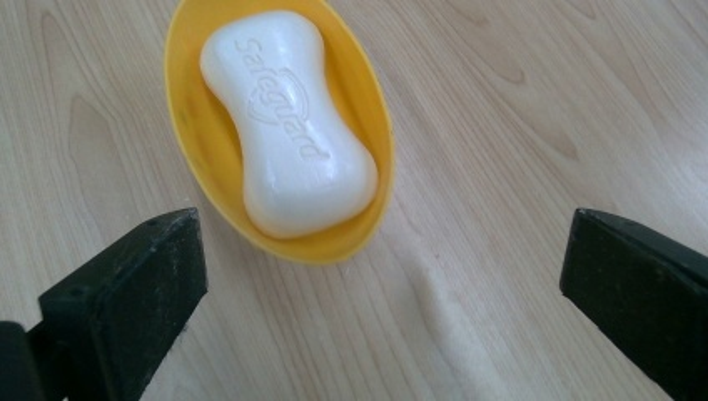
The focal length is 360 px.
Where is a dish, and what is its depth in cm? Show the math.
Position in the image: (189, 141)
Opposite edges: (176, 132), (391, 132)
Size in the image = 391 - 176 = 215 px
Physical size ≈ 7.8 cm
Depth = focal length · physical size / size in the image = 360 · 7.8 / 215 = 13.1 cm
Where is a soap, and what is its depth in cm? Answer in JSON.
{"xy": [288, 126], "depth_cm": 13.0}
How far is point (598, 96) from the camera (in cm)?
20.1
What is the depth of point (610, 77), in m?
0.204
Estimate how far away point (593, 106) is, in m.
0.199
